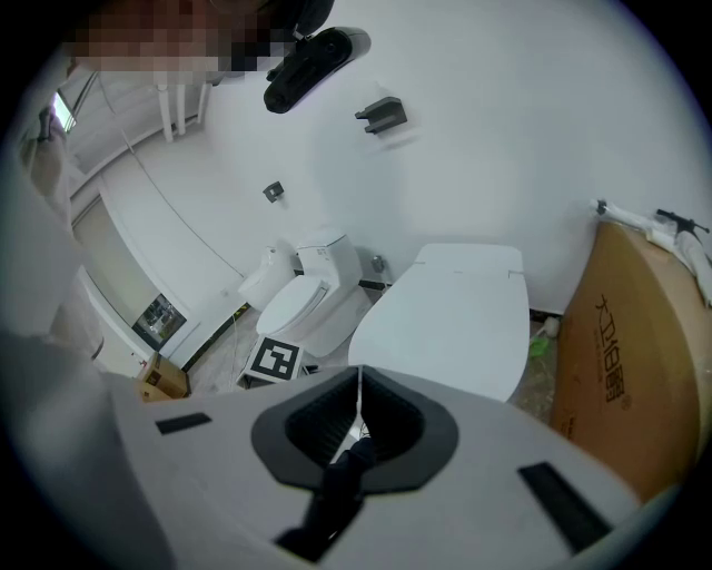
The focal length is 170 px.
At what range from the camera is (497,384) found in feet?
0.87

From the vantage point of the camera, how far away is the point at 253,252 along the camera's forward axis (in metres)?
2.08

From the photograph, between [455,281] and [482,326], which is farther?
[455,281]

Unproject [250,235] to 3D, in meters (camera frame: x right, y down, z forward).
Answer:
(-1.543, -0.747, 2.019)

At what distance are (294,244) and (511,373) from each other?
1.94 metres

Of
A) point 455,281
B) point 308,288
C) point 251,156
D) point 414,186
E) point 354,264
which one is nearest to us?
point 455,281

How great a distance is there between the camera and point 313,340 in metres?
0.98

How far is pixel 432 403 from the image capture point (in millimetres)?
64

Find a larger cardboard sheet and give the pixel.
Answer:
[628,346]

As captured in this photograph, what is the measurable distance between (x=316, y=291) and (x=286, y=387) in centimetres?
82.4

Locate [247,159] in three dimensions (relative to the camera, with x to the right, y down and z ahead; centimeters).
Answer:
(-107.3, -121.2, 115.7)

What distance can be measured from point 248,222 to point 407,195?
221.6 cm

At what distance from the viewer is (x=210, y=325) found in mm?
1768

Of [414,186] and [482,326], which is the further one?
[414,186]

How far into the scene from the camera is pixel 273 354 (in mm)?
193

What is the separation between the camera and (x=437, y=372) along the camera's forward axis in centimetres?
34.2

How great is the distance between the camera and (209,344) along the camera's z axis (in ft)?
5.70

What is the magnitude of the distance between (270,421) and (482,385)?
394mm
